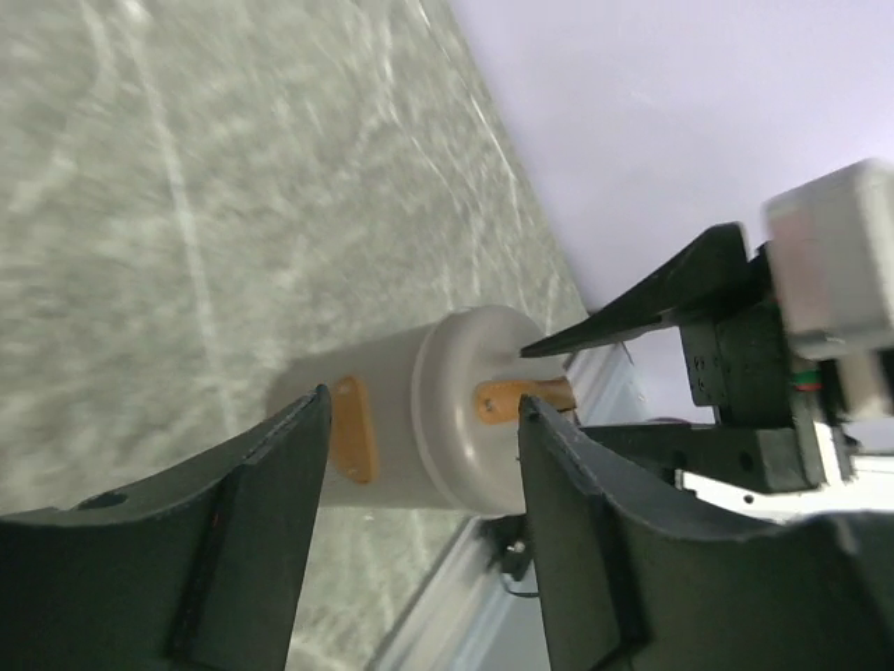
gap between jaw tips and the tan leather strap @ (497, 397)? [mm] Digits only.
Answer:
107
